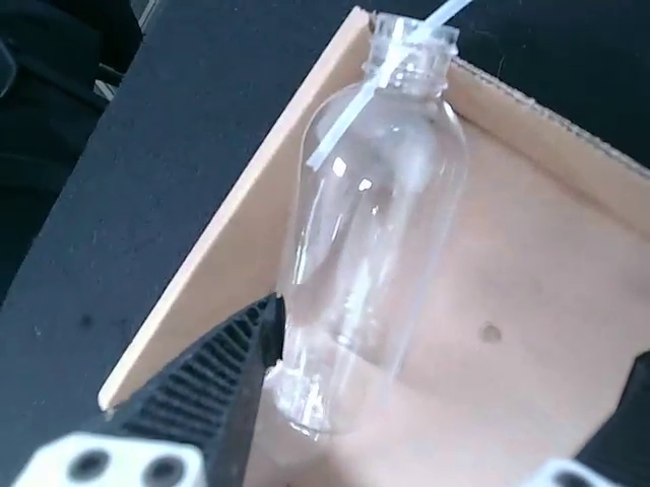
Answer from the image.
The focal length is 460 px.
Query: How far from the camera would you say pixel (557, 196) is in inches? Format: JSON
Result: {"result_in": 5.5}
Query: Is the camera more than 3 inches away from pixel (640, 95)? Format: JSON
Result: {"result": true}
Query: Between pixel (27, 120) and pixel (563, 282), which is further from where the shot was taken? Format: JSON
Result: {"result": "pixel (27, 120)"}
